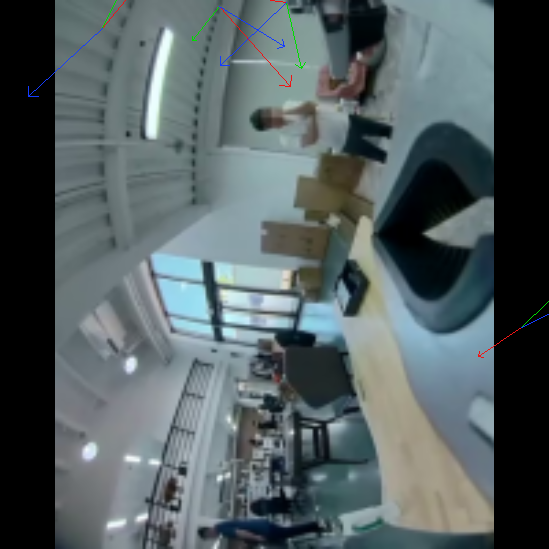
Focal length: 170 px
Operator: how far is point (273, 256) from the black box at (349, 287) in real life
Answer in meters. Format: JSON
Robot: {"answer_m": 2.68}
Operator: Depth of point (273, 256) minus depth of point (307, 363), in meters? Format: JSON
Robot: {"answer_m": 2.57}
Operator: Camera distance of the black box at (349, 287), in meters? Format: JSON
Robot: {"answer_m": 1.00}
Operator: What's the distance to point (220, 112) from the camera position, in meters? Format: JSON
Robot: {"answer_m": 2.11}
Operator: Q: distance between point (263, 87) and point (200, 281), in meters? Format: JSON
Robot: {"answer_m": 4.56}
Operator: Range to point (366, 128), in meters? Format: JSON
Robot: {"answer_m": 1.07}
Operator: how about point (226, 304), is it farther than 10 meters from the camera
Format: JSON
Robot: {"answer": false}
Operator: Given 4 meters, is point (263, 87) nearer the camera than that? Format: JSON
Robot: {"answer": true}
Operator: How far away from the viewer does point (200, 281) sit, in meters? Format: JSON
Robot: {"answer_m": 4.47}
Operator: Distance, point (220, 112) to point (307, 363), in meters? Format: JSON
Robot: {"answer_m": 3.64}
